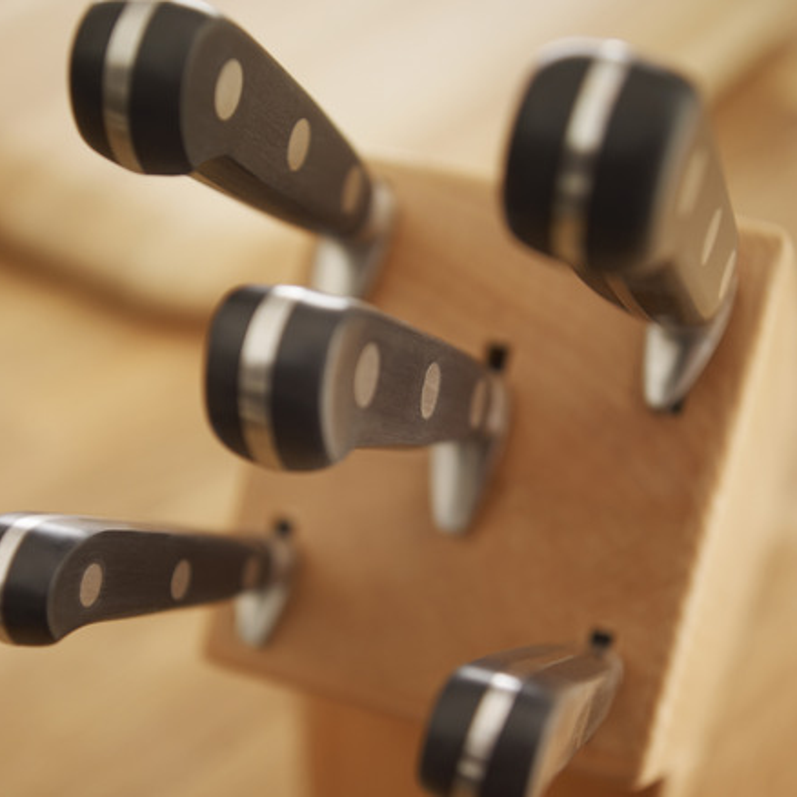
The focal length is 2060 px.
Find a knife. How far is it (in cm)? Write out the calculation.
Location: (628, 201)
Edge pixels: (563, 44), (697, 375)
Size in the image = sqrt((697 - 563)^2 + (375 - 44)^2) = 357 px
True size ≈ 7.5 cm
Depth = focal length * true size / size in the image = 2060 * 7.5 / 357 = 43.3 cm
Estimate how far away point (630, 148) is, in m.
0.425
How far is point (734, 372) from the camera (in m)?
0.616
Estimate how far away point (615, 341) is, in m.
0.637
